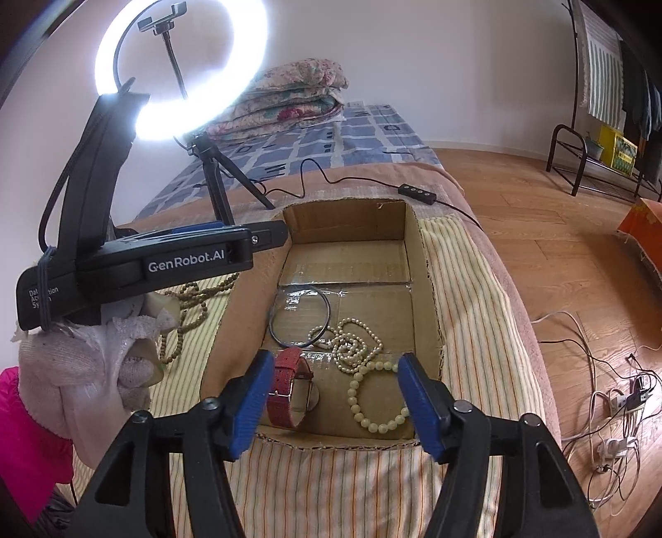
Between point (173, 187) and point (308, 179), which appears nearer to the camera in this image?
point (308, 179)

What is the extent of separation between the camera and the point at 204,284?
0.340 meters

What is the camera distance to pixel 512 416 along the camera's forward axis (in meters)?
0.163

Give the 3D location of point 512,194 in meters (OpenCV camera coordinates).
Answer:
(0.873, -0.452, 0.950)

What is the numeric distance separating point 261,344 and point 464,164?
1466mm

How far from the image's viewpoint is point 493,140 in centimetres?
126.8

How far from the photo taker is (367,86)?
1150 mm

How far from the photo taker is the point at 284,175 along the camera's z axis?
0.592 meters

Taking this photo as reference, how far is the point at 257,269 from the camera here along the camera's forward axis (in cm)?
26.8

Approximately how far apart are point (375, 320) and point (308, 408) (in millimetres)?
109

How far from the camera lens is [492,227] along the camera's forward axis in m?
0.812

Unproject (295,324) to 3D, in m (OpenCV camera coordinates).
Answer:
(-0.039, 0.038, 0.265)

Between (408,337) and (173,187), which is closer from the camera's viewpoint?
(408,337)

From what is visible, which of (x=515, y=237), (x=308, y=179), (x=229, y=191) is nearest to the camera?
(x=308, y=179)

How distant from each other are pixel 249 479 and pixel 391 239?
0.316 m

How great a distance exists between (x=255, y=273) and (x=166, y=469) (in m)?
0.225

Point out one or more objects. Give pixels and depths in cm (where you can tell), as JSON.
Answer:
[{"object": "blue bangle", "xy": [326, 306]}, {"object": "red-strap watch", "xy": [286, 385], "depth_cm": 16.2}, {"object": "small-pearl necklace", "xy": [355, 343]}, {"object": "black tripod", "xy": [215, 182], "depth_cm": 33.5}, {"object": "brown bead necklace", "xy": [194, 298]}, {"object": "large-bead bracelet", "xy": [370, 424]}]

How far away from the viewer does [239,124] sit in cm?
91.5
